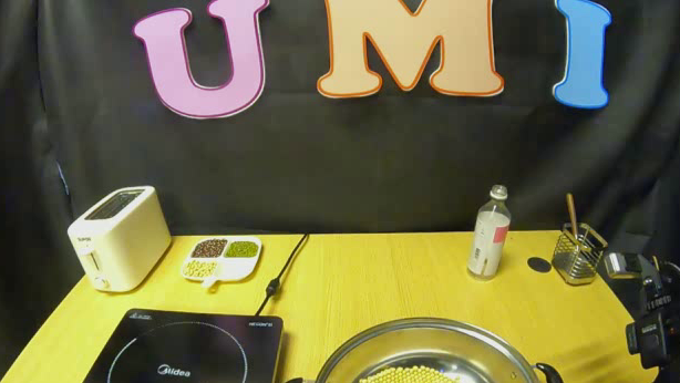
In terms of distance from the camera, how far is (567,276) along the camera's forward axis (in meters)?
0.58

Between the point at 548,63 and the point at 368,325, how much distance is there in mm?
671

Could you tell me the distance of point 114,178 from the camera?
74.9 cm

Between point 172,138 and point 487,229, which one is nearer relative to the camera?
point 487,229

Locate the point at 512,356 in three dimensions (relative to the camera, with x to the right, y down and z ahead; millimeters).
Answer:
(222, 220, 356)

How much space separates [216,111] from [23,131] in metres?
0.56

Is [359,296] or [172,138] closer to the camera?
[359,296]

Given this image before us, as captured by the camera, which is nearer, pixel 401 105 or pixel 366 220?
pixel 401 105

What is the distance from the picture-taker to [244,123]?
68.3cm

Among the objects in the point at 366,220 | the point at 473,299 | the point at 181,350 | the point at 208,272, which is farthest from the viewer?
the point at 366,220

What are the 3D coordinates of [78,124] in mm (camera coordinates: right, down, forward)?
(-628, -221, 683)

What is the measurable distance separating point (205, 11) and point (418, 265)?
711 millimetres

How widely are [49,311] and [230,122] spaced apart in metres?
0.82

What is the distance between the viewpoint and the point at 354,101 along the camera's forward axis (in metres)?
0.66

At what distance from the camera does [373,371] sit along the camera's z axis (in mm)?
402

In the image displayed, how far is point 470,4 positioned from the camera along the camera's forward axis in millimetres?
548

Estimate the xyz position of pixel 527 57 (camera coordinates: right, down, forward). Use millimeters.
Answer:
(373, -318, 585)

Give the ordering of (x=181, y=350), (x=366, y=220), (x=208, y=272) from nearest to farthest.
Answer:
(x=181, y=350)
(x=208, y=272)
(x=366, y=220)

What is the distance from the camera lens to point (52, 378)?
35.4 centimetres

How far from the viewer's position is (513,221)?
770 millimetres

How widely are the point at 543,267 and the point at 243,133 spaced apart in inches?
27.48

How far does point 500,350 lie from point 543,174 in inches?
19.69

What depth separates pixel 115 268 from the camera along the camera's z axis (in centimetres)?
55.9
